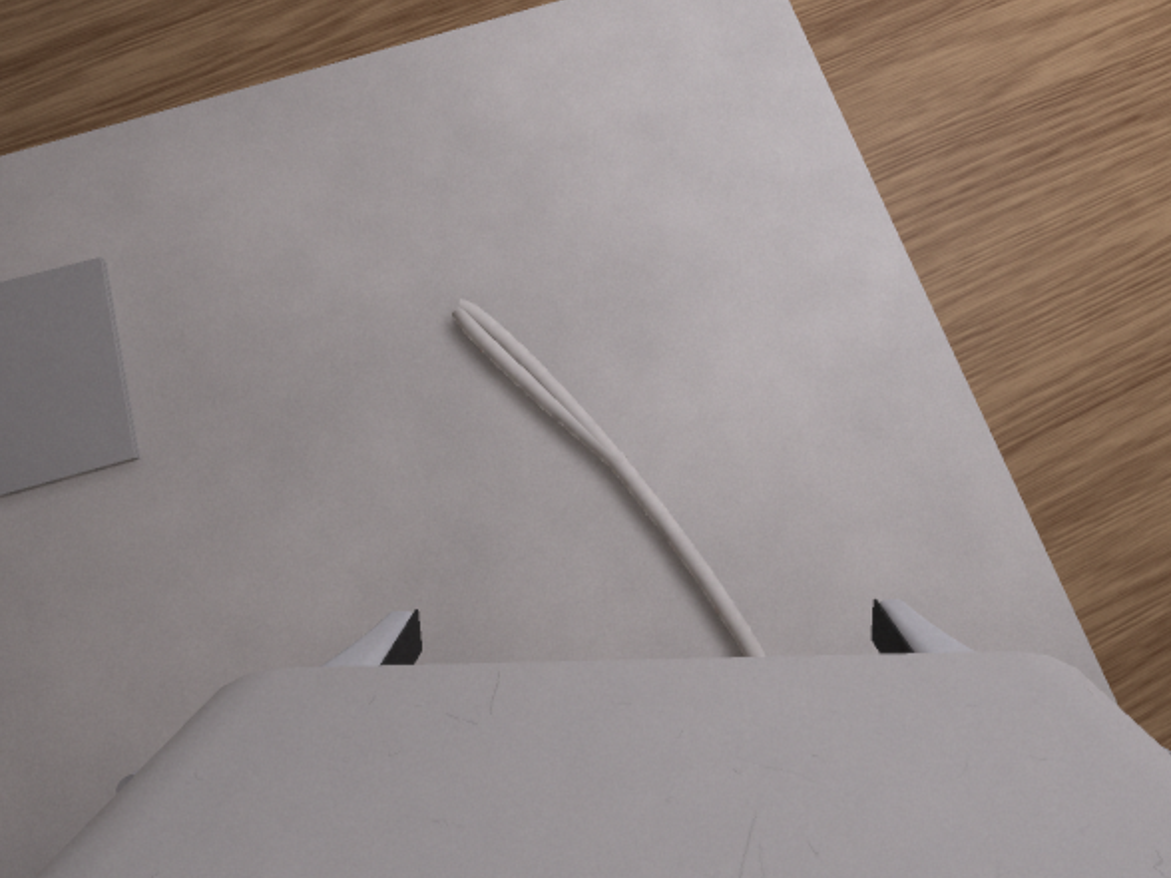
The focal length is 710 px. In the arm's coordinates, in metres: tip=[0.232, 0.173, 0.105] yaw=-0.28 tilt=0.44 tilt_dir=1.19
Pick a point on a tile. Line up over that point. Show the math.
Tile: at (62, 379)
Spot straight below the gripper: (636, 610)
Offset right in the picture ~ -0.180 m
Offset up in the picture ~ 0.076 m
Picture right, in the arm's axes = (cos(yaw), sin(yaw)) = (cos(-0.28), sin(-0.28)) = (0.961, -0.276)
Picture up, in the arm's axes = (-sin(yaw), cos(yaw)) = (0.276, 0.961)
Move = offset right * picture right + offset up * picture up = -0.180 * (0.961, -0.276) + 0.076 * (0.276, 0.961) = (-0.152, 0.123) m
Goal = tip + move = (0.232, 0.173) + (-0.152, 0.123) = (0.080, 0.296) m
Distance to move = sqrt((-0.152)**2 + 0.123**2) = 0.196 m
Lined up already (within 0.02 m)? 0.196 >= 0.02, so no
